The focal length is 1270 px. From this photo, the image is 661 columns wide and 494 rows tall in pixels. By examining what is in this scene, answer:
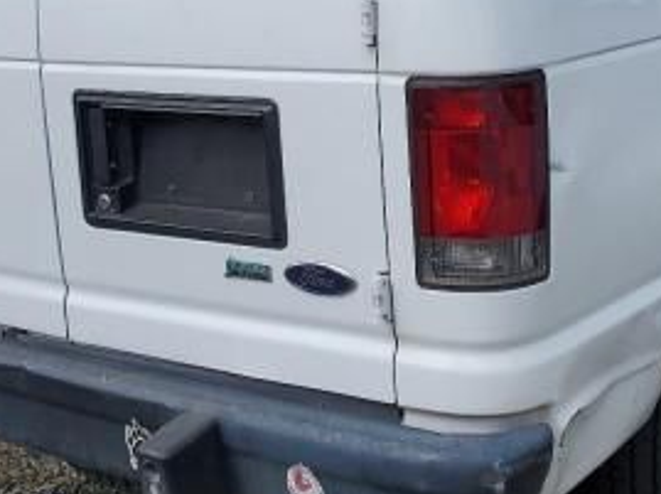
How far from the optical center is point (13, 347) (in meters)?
2.92

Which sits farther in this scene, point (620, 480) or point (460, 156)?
point (620, 480)

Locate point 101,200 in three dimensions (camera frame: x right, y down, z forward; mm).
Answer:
(-472, -99, 2683)

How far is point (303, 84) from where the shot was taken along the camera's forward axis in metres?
2.30

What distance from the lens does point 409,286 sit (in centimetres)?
230

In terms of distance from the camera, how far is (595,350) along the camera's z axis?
95.5 inches

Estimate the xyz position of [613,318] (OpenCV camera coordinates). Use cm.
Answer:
(55, 14, 247)

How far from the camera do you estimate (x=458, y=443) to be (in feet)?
7.53

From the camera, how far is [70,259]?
2789 mm

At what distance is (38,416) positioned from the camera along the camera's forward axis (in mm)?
2855

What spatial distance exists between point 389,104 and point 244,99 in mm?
317

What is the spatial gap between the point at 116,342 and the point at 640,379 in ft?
3.60

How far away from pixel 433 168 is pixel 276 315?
0.48 metres

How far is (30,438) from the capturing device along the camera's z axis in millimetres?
2889

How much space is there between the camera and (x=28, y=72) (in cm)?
271

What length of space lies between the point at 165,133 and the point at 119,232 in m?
0.24

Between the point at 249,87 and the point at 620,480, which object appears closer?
the point at 249,87

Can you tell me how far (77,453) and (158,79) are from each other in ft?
2.79

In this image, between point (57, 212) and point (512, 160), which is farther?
point (57, 212)

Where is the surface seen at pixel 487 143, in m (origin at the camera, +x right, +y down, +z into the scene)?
(0.27, -0.18, 2.18)

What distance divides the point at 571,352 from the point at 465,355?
22 cm
